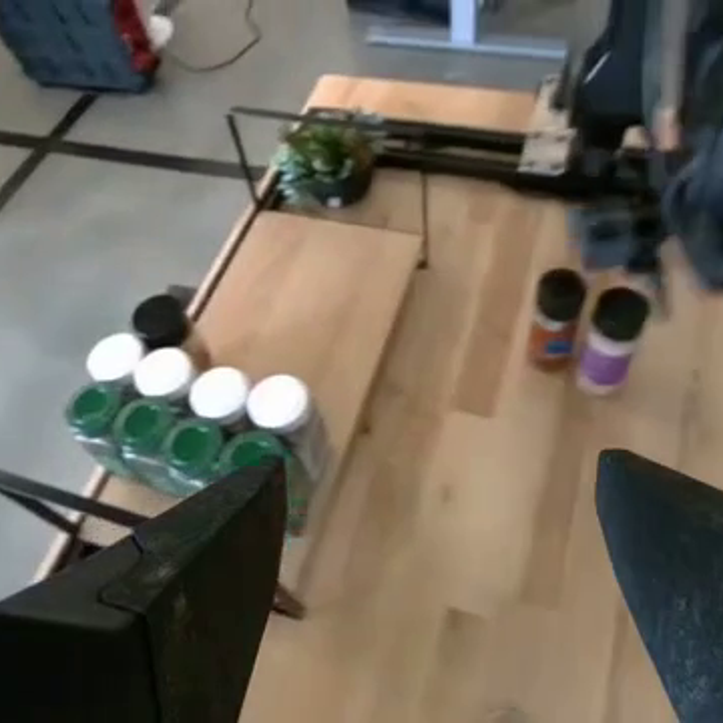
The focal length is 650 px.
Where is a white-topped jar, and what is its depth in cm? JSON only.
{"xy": [221, 388], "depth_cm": 49.0}
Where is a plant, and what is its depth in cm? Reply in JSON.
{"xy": [324, 157], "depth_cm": 74.0}
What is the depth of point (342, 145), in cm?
73.6
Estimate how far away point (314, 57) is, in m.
2.431
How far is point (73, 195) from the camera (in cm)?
209.6
